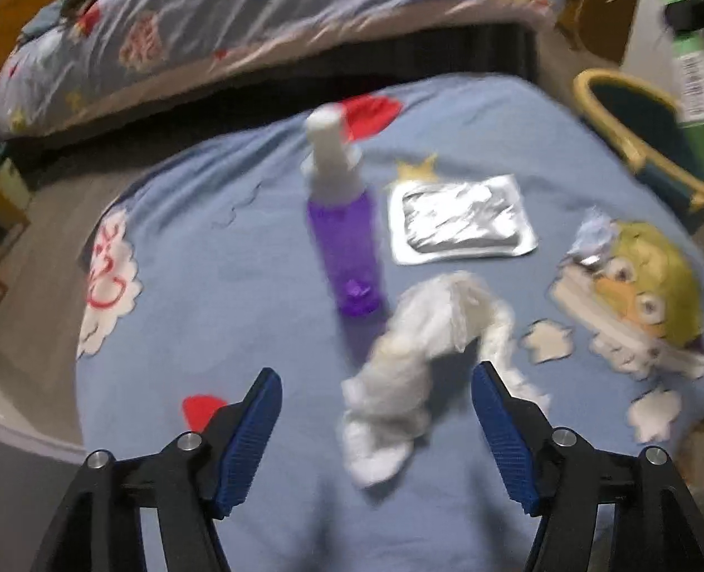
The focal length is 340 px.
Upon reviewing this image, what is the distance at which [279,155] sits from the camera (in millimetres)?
288

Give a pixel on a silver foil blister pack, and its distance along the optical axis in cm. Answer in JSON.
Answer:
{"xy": [459, 218], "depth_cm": 22.6}

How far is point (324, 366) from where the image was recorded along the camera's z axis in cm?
19.4

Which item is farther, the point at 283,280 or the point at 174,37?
the point at 174,37

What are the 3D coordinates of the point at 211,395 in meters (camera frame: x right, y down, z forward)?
(-0.086, 0.066, 0.189)

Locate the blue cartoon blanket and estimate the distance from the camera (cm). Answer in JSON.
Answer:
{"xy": [200, 274], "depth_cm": 23.9}

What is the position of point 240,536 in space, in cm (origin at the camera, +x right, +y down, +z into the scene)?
(-6.3, 13.5, 14.2)

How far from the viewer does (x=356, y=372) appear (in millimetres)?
190

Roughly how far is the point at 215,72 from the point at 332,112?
0.61 metres

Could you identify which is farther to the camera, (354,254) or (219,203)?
(219,203)

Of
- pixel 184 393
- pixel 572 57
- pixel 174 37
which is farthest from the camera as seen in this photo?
pixel 572 57

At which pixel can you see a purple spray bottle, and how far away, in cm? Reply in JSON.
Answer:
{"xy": [342, 229], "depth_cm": 14.8}

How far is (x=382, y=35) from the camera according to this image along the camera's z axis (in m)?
0.41

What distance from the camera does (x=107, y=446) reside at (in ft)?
0.57

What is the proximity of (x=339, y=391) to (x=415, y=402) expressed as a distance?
0.05 metres

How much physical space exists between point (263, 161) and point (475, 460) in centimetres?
28.1

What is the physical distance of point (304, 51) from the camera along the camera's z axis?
0.47m

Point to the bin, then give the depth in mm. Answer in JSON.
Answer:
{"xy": [651, 140], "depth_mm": 342}

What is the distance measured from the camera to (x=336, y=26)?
417mm

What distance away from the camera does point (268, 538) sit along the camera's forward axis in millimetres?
141

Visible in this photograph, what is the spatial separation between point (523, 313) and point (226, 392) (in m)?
0.19

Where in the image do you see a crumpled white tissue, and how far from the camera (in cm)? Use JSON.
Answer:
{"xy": [423, 346], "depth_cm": 14.8}
